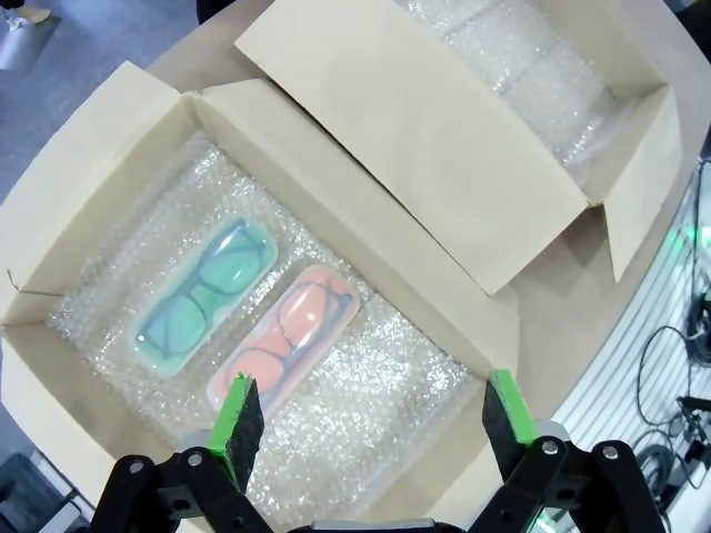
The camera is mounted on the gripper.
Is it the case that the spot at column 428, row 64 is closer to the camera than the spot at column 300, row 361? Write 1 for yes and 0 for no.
1
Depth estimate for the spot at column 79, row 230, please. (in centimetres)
28.1 centimeters.
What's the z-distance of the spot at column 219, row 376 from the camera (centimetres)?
34.8 centimeters.
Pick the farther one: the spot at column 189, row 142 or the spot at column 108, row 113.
The spot at column 189, row 142.
